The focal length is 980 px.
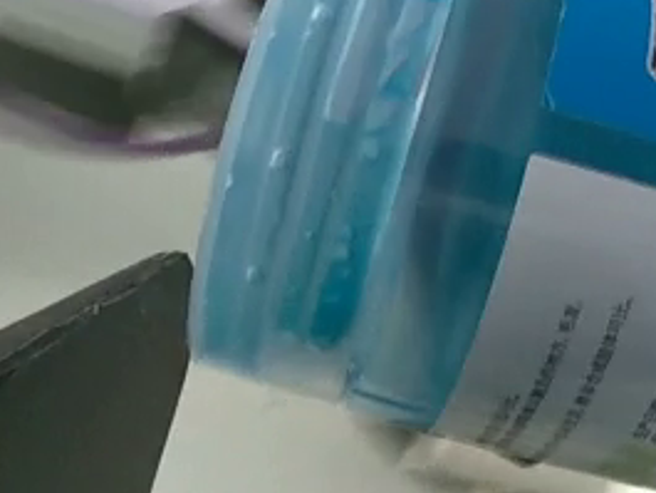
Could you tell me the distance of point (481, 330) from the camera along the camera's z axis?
9.9 cm

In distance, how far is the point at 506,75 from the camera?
0.306 ft

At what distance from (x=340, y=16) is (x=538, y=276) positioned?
33 mm

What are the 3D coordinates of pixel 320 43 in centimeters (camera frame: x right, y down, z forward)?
(-0.1, -2.0, 9.8)

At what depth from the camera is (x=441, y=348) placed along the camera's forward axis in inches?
4.01

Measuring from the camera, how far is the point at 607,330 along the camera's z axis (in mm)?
96

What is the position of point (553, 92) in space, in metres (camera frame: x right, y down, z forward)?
(0.022, -0.015, 0.092)

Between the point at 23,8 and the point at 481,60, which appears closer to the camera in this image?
the point at 481,60

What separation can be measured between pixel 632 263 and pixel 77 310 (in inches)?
2.65

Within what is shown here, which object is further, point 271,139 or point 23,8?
point 23,8

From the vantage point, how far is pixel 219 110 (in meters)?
0.208

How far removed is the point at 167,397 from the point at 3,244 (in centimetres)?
213.8

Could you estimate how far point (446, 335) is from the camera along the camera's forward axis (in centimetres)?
10.1

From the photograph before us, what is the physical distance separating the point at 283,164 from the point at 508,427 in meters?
0.037

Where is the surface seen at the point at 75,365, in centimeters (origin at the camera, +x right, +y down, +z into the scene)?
(-2.8, 1.3, 12.0)

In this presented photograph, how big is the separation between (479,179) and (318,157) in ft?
0.054

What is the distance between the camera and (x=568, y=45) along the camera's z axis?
93 millimetres

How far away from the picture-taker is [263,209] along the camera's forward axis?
0.336ft

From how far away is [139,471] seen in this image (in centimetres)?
14.0

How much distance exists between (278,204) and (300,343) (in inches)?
0.61
